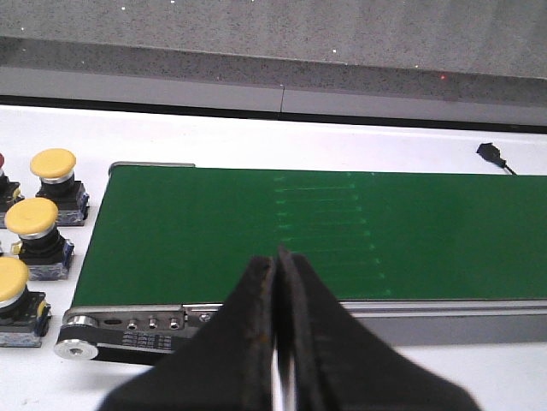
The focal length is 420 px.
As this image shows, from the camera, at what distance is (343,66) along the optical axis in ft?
1.792

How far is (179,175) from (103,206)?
0.072 meters

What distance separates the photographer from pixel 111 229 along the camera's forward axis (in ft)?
1.132

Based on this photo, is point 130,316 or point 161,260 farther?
point 161,260

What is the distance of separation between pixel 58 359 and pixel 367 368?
34.4 centimetres

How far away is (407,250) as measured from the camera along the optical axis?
1.179ft

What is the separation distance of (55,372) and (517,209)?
43.0 centimetres

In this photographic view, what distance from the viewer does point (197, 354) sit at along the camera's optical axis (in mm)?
66

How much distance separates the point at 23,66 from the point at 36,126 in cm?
7.6

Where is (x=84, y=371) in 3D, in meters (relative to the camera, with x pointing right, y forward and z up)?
(-0.148, 0.329, -0.143)

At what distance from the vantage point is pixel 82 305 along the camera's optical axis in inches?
11.51

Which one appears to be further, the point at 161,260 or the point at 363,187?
the point at 363,187

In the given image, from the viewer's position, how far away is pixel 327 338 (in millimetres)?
73

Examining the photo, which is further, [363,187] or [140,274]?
[363,187]

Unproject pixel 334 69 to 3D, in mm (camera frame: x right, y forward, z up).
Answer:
(79, 550, 153)

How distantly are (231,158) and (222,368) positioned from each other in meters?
0.474

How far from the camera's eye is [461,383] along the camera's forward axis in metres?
0.351

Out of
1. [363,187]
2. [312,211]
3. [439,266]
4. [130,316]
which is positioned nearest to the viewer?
[130,316]

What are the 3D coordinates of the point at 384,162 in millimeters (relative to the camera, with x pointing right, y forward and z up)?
(146, 556, 32)

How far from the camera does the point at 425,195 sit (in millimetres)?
413

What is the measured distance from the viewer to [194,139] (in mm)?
550

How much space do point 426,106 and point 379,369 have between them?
1.968 feet

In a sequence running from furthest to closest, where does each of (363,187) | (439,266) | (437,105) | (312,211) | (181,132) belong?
(437,105), (181,132), (363,187), (312,211), (439,266)
